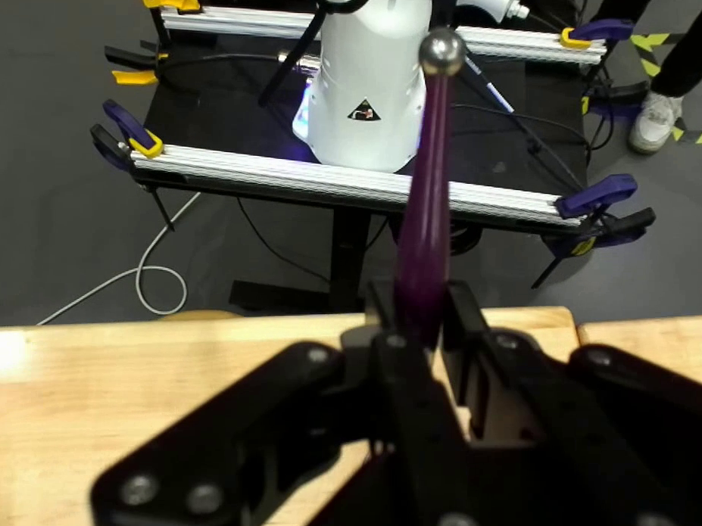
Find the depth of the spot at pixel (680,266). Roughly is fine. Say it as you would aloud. Sixty-one inches.
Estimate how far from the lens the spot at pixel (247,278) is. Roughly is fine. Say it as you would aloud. Fifty-seven inches.
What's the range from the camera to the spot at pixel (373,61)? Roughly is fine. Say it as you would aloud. Twenty-two inches.
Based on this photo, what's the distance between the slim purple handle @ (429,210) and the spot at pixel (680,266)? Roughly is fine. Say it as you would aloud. Sixty-four inches.
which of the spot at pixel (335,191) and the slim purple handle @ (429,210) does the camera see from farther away The spot at pixel (335,191).
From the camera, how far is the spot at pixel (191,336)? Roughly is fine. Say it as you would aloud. Seventeen inches.
